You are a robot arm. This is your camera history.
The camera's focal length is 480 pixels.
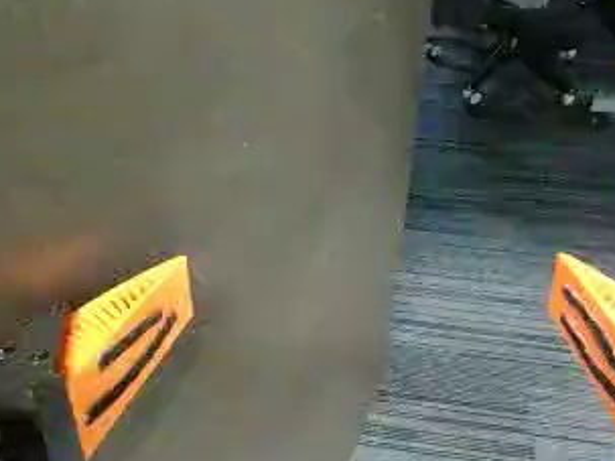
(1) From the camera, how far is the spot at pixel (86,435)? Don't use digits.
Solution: Fourteen centimetres
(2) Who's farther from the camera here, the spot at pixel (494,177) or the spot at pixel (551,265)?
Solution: The spot at pixel (494,177)
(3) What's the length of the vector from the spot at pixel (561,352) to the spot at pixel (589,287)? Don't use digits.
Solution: One hundred seven centimetres
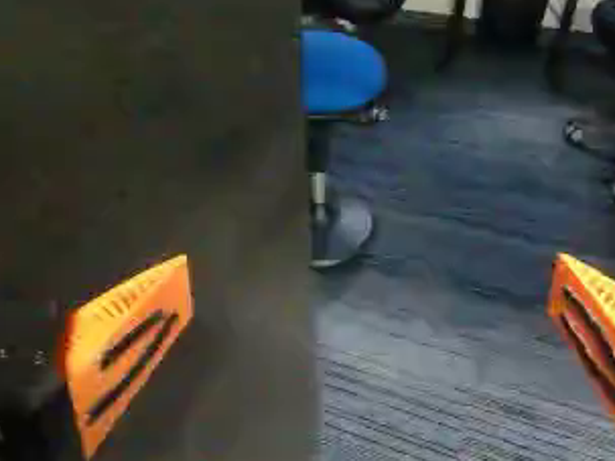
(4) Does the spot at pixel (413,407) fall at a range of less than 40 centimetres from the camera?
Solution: No
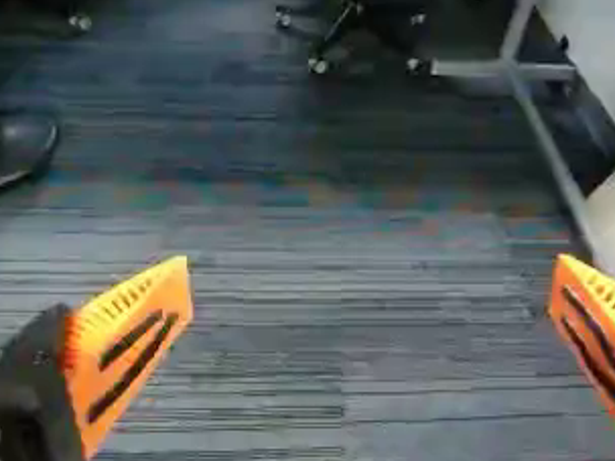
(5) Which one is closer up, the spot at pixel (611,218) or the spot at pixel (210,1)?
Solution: The spot at pixel (611,218)
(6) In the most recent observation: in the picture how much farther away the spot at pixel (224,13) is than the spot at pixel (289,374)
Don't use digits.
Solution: Ninety-two centimetres
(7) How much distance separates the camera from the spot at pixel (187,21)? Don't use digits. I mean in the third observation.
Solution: One hundred ninety-three centimetres
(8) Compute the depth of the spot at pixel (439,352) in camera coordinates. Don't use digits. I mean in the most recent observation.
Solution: One hundred nine centimetres
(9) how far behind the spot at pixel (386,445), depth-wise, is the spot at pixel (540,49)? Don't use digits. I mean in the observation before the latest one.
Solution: One hundred thirty-six centimetres
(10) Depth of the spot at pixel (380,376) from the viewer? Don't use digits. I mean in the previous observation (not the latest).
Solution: One hundred twelve centimetres
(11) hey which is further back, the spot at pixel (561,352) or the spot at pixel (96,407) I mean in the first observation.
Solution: The spot at pixel (561,352)
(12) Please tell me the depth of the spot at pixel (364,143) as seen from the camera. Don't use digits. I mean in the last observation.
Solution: One hundred fifty centimetres
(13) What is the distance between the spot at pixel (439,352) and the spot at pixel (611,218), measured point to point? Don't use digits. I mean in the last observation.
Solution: Fifty-nine centimetres
